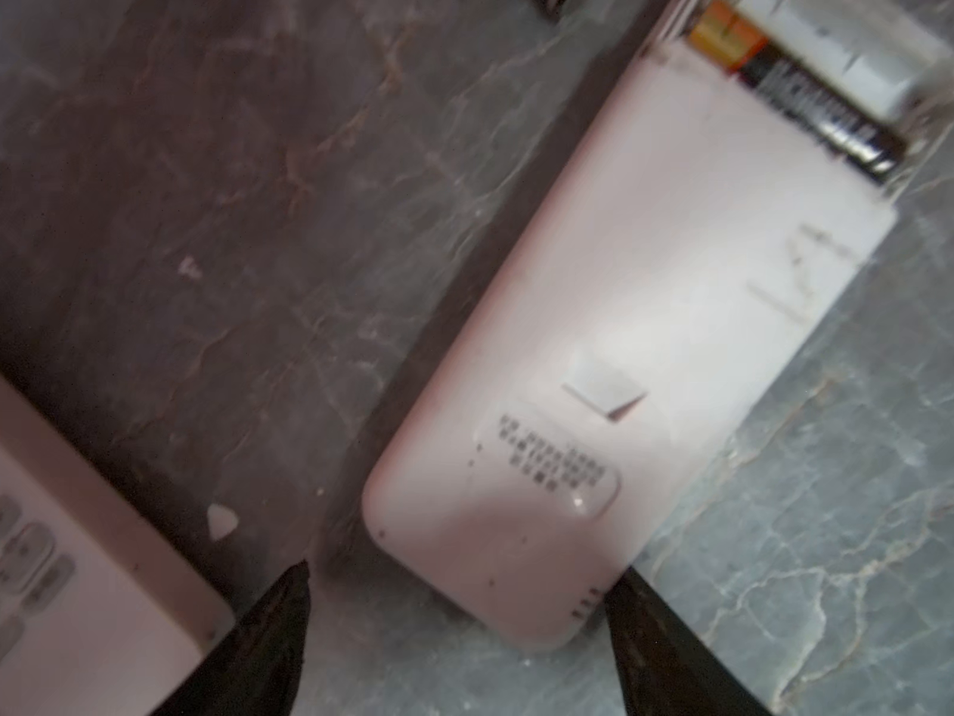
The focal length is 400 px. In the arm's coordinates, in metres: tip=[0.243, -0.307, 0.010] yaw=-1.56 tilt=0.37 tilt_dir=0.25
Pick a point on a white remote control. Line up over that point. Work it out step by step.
White remote control: pixel (45, 598)
Spot straight below the gripper: (452, 588)
Gap right in the image: about -0.091 m
Gap up in the image: about 0.000 m
Image right, in the arm's axes = (cos(yaw), sin(yaw)) = (cos(-1.56), sin(-1.56)) = (0.011, -1.000)
Image up, in the arm's axes = (-sin(yaw), cos(yaw)) = (1.000, 0.011)
Move = gap right * image right + gap up * image up = -0.091 * (0.011, -1.000) + 0.000 * (1.000, 0.011) = (-0.001, 0.091) m
New position = tip + move = (0.243, -0.307) + (-0.001, 0.091) = (0.242, -0.216) m
Distance to move = sqrt((-0.001)^2 + 0.091^2) = 0.091 m
Lined up before the move (within 0.02 m)? 0.091 >= 0.02, so no
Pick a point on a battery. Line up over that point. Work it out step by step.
Battery: pixel (724, 36)
Spot straight below the gripper: (452, 588)
Gap right in the image: about 0.050 m
Gap up in the image: about 0.105 m
Image right, in the arm's axes = (cos(yaw), sin(yaw)) = (cos(-1.56), sin(-1.56)) = (0.011, -1.000)
Image up, in the arm's axes = (-sin(yaw), cos(yaw)) = (1.000, 0.011)
Move = gap right * image right + gap up * image up = 0.050 * (0.011, -1.000) + 0.105 * (1.000, 0.011) = (0.106, -0.049) m
New position = tip + move = (0.243, -0.307) + (0.106, -0.049) = (0.349, -0.356) m
Distance to move = sqrt(0.106^2 + (-0.049)^2) = 0.117 m
Lined up before the move (within 0.02 m)? 0.117 >= 0.02, so no
